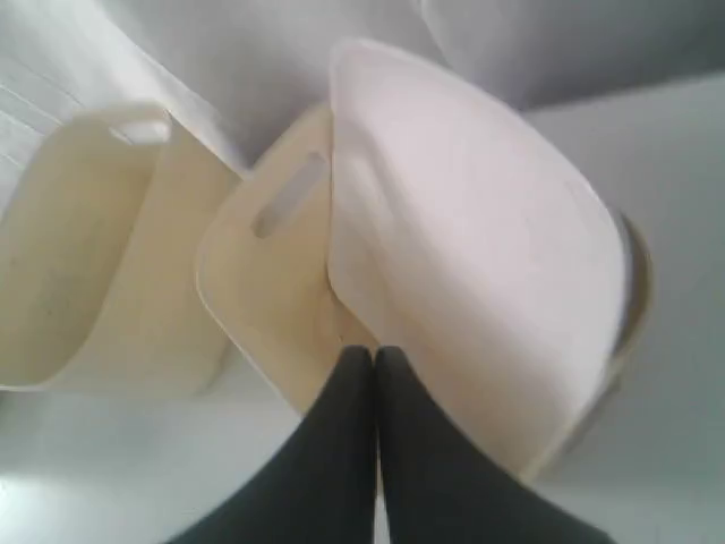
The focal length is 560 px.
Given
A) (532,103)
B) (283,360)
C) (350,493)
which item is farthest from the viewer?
(532,103)

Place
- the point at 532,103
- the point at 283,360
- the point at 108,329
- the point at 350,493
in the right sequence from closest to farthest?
the point at 350,493
the point at 283,360
the point at 108,329
the point at 532,103

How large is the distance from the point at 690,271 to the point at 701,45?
19.7cm

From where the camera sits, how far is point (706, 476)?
1.057 ft

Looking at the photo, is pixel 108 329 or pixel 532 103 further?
pixel 532 103

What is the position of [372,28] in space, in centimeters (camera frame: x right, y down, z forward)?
(0.9, -18.3, 46.5)

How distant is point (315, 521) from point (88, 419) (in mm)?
550

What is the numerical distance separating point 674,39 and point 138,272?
45.0 centimetres

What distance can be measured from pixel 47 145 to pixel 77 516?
1.101 ft

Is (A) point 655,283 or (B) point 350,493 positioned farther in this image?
(A) point 655,283

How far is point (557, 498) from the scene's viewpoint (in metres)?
0.35

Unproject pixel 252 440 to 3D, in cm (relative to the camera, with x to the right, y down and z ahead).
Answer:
(-8.8, 15.4, 45.3)

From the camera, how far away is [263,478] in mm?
72

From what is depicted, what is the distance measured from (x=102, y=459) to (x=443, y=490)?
0.53m

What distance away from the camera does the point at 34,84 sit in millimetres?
565

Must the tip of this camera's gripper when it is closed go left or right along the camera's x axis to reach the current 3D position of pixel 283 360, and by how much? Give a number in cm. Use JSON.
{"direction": "left", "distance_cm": 4.3}

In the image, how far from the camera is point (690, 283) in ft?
1.21

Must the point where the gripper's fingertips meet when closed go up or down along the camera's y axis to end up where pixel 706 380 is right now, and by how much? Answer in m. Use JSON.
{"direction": "down", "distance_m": 0.048}

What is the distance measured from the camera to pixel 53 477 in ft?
1.71

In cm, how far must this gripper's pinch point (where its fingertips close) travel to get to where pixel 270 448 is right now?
35.3

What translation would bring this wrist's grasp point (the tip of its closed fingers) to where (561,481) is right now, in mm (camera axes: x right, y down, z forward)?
(125, 112, 231)

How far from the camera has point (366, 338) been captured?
16.54 inches

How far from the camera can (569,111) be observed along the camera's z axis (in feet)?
1.52

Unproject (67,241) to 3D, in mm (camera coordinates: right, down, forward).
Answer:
(-285, -7, 547)

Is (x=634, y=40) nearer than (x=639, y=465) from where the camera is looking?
No

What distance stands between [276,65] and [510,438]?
0.39 meters

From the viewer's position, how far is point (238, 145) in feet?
2.04
